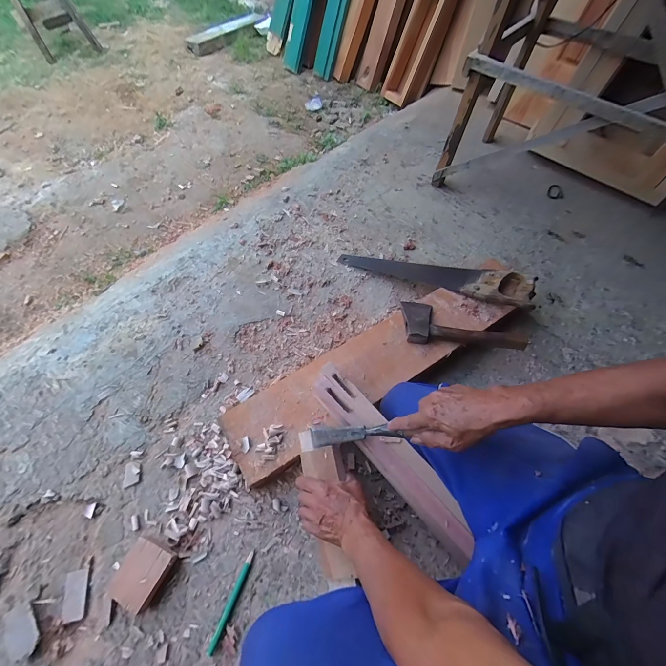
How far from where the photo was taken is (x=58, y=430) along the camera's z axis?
675mm

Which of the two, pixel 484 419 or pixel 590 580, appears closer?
pixel 590 580

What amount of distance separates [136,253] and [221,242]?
0.329 metres

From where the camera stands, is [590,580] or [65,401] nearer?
[590,580]

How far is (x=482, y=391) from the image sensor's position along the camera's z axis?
0.439 m

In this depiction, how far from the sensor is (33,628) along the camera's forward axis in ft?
1.698

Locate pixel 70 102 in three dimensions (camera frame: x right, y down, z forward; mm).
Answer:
(-1300, -1138, 1595)

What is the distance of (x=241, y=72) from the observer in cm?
176.2

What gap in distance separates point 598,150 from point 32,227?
6.570 ft

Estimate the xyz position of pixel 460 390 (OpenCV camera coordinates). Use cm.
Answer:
(18.0, 8.2, 45.6)

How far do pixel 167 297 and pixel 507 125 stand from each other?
1.545 m

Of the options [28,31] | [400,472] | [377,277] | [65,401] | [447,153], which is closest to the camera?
[400,472]

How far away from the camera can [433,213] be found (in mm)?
1090

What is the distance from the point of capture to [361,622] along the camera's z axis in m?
0.361

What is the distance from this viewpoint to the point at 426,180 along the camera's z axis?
1200 millimetres

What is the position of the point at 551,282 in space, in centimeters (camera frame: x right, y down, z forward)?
(65.2, -15.1, 96.1)

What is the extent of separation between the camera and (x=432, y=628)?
0.288 metres

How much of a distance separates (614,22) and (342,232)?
1.102 m

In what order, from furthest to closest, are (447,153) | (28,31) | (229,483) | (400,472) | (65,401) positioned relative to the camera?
(28,31) → (447,153) → (65,401) → (229,483) → (400,472)

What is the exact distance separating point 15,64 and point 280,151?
1.682 m

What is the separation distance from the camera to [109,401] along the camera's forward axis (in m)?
0.710

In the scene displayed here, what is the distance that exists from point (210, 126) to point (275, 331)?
119.4 centimetres

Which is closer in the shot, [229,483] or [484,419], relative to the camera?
[484,419]
